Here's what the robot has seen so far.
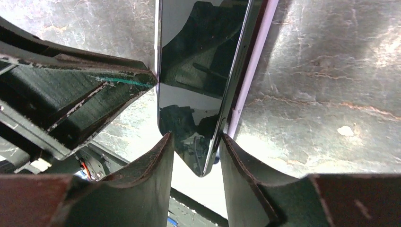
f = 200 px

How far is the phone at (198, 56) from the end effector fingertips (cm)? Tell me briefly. Close to 5.7 centimeters.
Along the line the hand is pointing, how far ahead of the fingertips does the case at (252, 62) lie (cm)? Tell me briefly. 2.4 centimeters along the approach axis.
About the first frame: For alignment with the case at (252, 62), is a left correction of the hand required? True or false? false
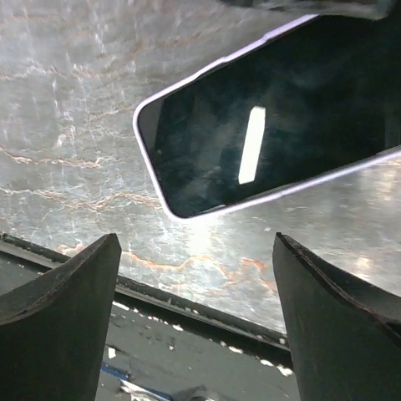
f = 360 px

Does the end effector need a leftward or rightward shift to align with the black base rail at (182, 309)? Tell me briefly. left
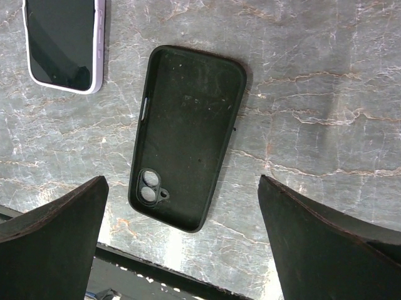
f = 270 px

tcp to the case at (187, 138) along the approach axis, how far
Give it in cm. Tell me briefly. Around 6.8 centimeters forward.
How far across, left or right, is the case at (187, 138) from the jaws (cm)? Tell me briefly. Best guess: 0.4 centimeters to the right.
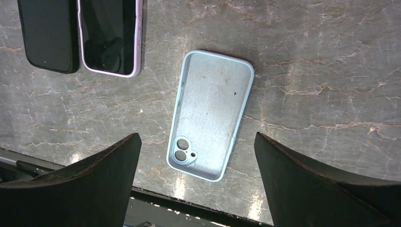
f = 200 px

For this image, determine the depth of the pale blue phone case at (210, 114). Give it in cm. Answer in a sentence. Its depth is about 23.9 centimeters.
